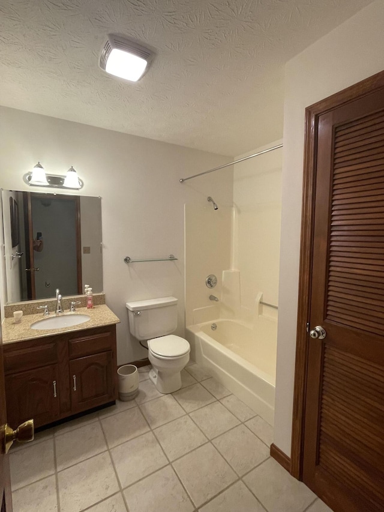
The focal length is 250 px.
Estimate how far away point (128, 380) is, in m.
2.150
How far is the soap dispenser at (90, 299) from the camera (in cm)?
226.0
